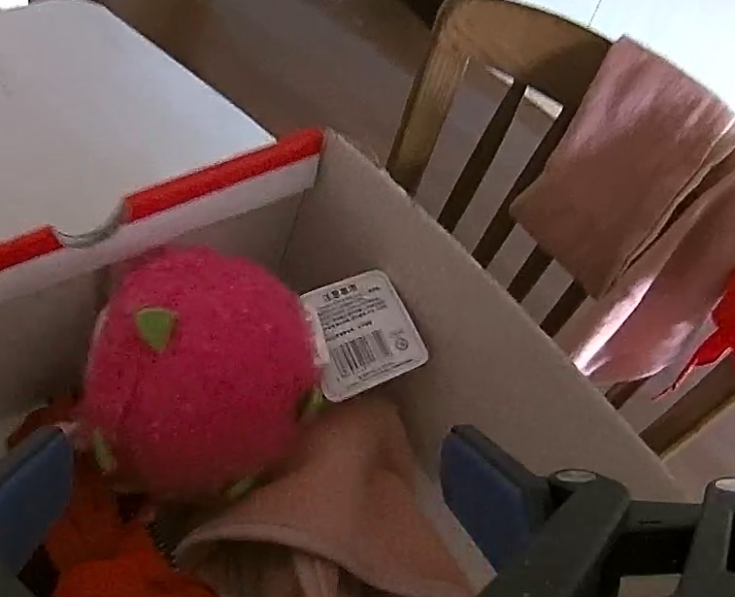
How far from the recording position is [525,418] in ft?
0.896

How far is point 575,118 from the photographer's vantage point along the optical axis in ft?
2.056

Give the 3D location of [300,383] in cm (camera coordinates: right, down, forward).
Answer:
(-2.4, 3.1, 26.1)

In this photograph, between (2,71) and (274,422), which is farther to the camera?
(2,71)

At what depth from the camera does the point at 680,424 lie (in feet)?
2.156

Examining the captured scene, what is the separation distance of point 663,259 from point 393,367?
39.9 centimetres

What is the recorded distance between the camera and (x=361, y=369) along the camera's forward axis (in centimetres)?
28.4

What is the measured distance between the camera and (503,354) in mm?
273

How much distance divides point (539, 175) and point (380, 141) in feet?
3.531

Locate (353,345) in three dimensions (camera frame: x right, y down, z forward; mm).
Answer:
(-5, 18, 287)

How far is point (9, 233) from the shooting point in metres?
0.348

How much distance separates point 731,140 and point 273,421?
0.495 metres

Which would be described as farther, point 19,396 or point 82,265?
point 19,396

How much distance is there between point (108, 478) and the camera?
0.804ft

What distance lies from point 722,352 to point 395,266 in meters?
0.503

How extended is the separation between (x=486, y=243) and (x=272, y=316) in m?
0.551

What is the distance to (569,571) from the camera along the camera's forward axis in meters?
0.077

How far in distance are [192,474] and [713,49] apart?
5.628ft

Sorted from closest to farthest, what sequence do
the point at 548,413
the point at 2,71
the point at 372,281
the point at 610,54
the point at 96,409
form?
1. the point at 96,409
2. the point at 548,413
3. the point at 372,281
4. the point at 2,71
5. the point at 610,54

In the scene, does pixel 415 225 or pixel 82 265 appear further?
pixel 415 225

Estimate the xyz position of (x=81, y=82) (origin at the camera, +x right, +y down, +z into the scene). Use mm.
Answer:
(-186, -142, 439)

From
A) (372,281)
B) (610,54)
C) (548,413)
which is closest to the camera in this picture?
(548,413)

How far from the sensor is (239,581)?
239 millimetres
